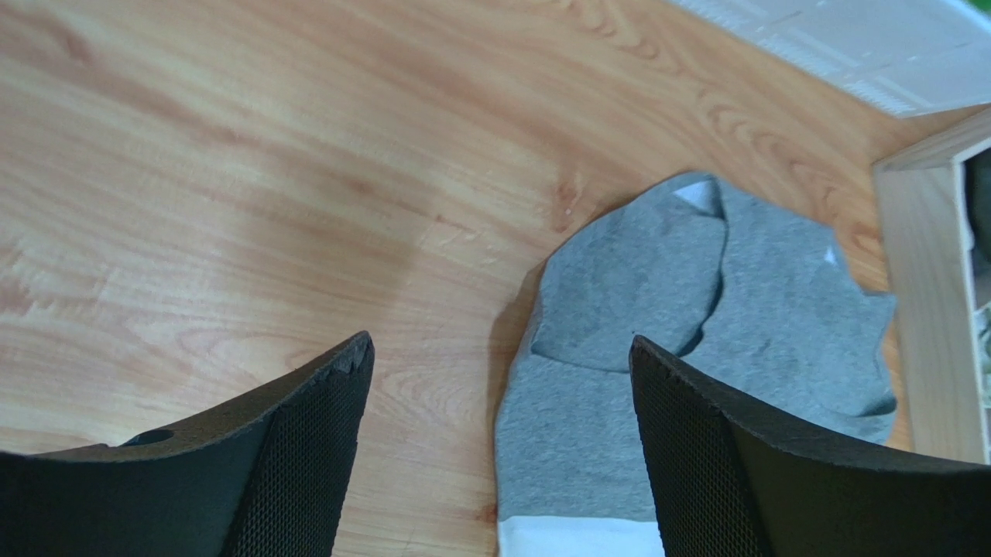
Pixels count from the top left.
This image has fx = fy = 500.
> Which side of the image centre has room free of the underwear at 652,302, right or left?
left
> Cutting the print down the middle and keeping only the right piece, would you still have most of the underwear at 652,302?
yes
